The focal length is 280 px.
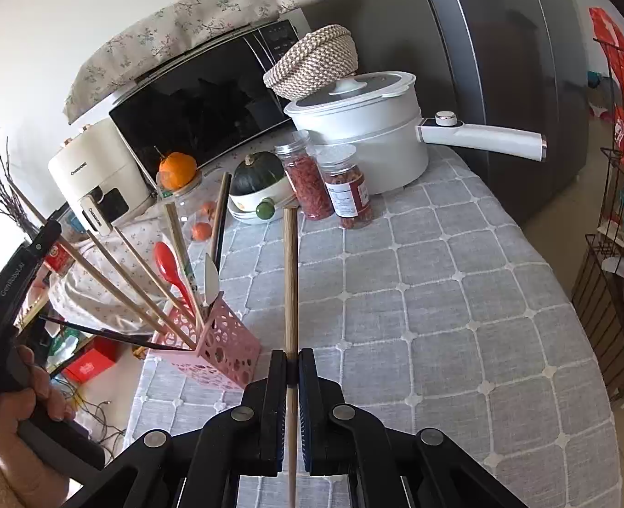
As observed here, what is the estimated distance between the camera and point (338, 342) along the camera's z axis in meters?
0.300

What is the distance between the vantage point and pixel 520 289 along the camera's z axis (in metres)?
0.257

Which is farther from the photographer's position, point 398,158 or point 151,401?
point 398,158

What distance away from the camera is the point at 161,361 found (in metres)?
0.366

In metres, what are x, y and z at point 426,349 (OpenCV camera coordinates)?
(0.117, 0.093, 0.257)

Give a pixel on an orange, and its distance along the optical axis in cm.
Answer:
(177, 171), 47.8 cm

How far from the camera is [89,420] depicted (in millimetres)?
675

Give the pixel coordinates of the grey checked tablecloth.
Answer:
(452, 311)

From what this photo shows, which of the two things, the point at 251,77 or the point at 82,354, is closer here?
the point at 251,77

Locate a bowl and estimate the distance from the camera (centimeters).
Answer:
(276, 194), 47.6 centimeters

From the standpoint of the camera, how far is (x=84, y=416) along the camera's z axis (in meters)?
0.692

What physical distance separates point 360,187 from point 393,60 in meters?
0.416

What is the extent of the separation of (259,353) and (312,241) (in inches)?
7.68

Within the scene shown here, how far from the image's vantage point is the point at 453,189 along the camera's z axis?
41.6 cm

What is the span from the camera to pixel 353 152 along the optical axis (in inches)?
14.22

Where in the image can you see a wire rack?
[622, 261]

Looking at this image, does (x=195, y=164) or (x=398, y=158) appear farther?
(x=195, y=164)

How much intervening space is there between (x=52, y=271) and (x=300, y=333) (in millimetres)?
773

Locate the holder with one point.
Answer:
[222,343]

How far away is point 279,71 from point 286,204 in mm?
235

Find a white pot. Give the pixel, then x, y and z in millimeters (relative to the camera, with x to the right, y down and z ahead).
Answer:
[365, 132], at (80, -178, 383)

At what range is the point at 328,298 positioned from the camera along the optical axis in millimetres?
352

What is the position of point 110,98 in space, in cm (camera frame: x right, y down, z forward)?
(-41.1, -34.7, 41.8)
